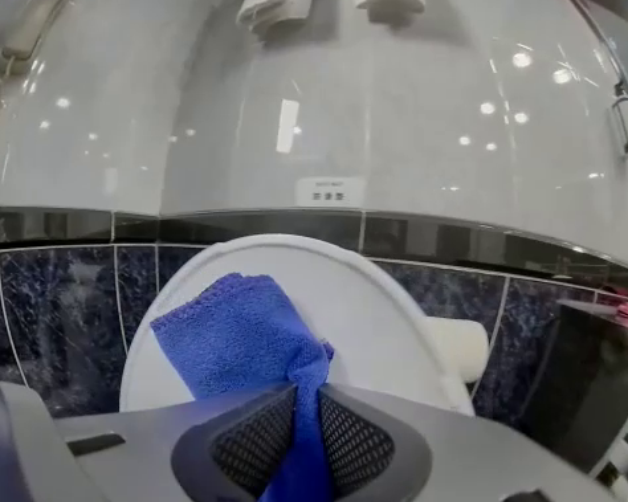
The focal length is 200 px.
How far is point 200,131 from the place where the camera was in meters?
0.374

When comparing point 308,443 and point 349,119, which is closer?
point 308,443

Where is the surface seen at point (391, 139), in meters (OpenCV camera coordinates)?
(0.113, -0.165, 0.272)

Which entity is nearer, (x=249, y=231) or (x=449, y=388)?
(x=449, y=388)

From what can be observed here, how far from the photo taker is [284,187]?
0.318 metres

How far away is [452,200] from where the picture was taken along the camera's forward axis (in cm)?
25.0

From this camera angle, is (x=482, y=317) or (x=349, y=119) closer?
(x=482, y=317)

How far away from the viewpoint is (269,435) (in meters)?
0.067

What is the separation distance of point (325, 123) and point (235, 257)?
10.97 inches

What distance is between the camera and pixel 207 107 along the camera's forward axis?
372 millimetres

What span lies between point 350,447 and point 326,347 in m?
0.051

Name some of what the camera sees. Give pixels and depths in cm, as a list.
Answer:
- cloth [232, 331]: 9.8 cm
- lid [394, 311]: 9.5 cm

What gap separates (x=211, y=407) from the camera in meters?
0.059

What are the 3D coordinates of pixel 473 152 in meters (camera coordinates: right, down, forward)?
(0.229, -0.149, 0.239)

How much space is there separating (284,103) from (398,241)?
0.302 meters

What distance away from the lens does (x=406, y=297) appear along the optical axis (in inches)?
3.70

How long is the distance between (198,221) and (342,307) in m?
0.371

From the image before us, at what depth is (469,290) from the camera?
241 mm
